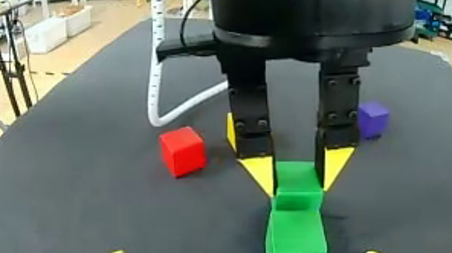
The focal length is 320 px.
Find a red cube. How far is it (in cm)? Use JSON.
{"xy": [184, 154], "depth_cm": 27.5}
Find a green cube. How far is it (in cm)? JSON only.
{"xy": [297, 247], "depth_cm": 16.6}
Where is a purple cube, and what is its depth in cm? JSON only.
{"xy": [374, 116], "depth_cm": 33.7}
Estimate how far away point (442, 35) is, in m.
3.671
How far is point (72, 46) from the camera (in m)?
2.529
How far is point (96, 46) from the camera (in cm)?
250.3
